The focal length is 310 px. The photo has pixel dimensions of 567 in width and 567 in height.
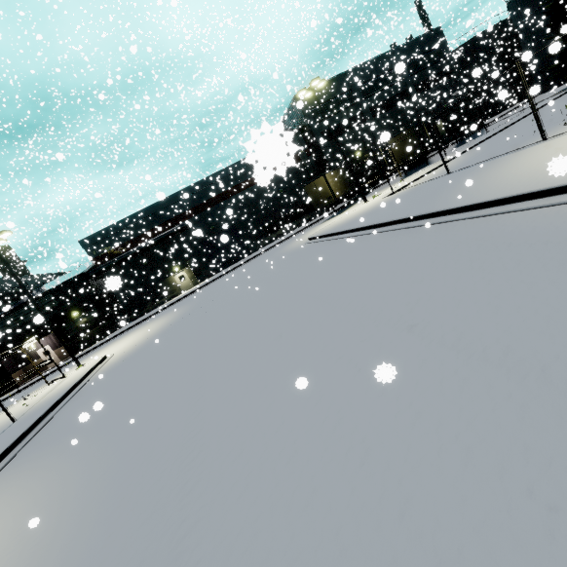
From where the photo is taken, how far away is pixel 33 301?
810 inches

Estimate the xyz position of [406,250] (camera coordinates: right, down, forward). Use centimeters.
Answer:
(338, -91, 852)

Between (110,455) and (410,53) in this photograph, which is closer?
(110,455)

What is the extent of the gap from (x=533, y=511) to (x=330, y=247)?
13.6 metres

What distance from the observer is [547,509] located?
2.01m

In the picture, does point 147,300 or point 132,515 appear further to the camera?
point 147,300

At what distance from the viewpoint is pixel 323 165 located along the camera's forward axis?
4314 centimetres

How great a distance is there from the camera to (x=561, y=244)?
4.77m

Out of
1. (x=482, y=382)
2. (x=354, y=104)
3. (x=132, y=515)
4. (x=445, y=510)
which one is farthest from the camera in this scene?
(x=354, y=104)

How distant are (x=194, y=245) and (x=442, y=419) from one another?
3831 cm

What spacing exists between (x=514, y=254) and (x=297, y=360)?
13.6 feet

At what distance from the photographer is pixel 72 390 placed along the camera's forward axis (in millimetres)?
14863

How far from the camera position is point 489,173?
10.8 meters

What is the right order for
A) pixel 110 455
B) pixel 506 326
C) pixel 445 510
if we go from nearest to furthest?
pixel 445 510, pixel 506 326, pixel 110 455

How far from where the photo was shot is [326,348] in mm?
5612

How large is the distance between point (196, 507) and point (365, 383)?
2.47 metres

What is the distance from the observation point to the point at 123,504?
4463mm

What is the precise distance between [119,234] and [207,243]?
10.2 m

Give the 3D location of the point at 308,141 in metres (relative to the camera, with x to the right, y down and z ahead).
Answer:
(3.50, -20.03, 43.47)

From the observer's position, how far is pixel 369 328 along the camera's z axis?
5.45m

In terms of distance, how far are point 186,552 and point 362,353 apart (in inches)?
125

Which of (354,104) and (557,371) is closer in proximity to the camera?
(557,371)

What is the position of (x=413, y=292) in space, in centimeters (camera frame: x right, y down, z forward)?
(246, 17, 588)
